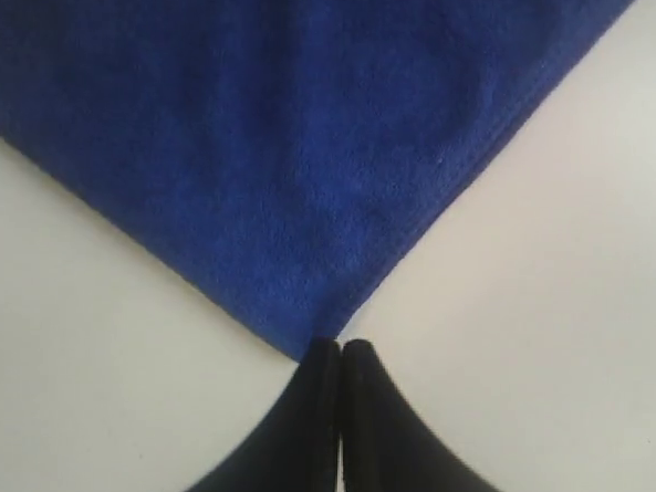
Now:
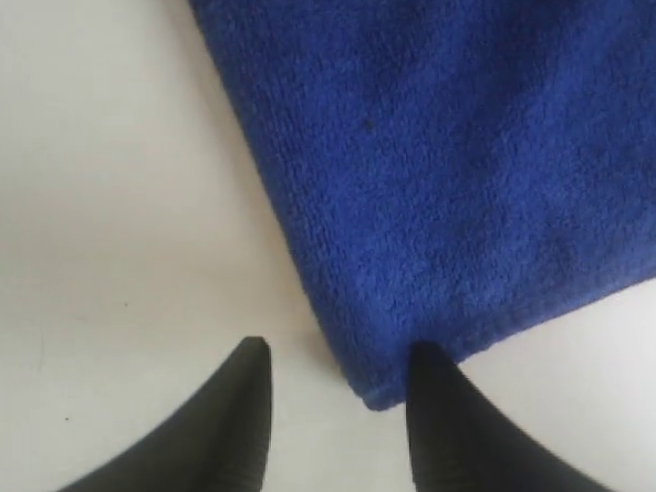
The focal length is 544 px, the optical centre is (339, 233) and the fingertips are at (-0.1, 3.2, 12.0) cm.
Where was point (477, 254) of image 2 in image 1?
[327, 245]
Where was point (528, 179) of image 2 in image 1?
[330, 188]
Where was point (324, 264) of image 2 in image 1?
[235, 298]
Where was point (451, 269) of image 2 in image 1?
[317, 261]
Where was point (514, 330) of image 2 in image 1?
[379, 277]
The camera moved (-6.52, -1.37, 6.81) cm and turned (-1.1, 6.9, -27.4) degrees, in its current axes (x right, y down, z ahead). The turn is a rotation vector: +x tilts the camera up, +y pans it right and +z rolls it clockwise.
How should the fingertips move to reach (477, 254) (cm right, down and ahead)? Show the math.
In image 1: (327, 245)
Lens distortion: small
Without the rotation = (327, 245) rotated by (1.1, -6.9, 27.4) degrees = (262, 213)
Shift in x = 262 - 477 = -215 px
Pixels from centre = 262 - 339 = -77 px
Depth = (focal length · move right - pixels from centre · move ahead) / shift = (544 · (-6.52) - (-77) · 6.81) / (-215) = (-3546.88 - (-524.37)) / (-215) = -3022.51 / (-215) = 14.1 cm
Right of the camera = (x - centre x) · depth / focal length = (477 - 339) · 14.1 / 544 = 3.6 cm
Down from the camera = (y - centre y) · depth / focal length = (254 - 233) · 14.1 / 544 = 0.5 cm
From the fingertips = (right, down, depth) - fingertips = (3.6, 0.5, 14.1) - (-0.1, 3.2, 12.0) = (3.7, -2.7, 2.1) cm
Would closing now pinch that exact spot? no
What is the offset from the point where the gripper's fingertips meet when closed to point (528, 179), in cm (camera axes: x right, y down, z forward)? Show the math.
In image 1: (330, 188)
Lens distortion: small
Without the rotation = (330, 188) rotated by (1.1, -6.9, 27.4) degrees = (291, 163)
Shift in x = 291 - 528 = -237 px
Pixels from centre = 291 - 339 = -48 px
Depth = (focal length · move right - pixels from centre · move ahead) / shift = (544 · (-6.52) - (-48) · 6.81) / (-237) = (-3546.88 - (-326.88)) / (-237) = -3220 / (-237) = 13.6 cm
Right of the camera = (x - centre x) · depth / focal length = (528 - 339) · 13.6 / 544 = 4.7 cm
Down from the camera = (y - centre y) · depth / focal length = (179 - 233) · 13.6 / 544 = -1.3 cm
From the fingertips = (right, down, depth) - fingertips = (4.7, -1.3, 13.6) - (-0.1, 3.2, 12.0) = (4.8, -4.5, 1.6) cm
Would closing now pinch that exact spot? no
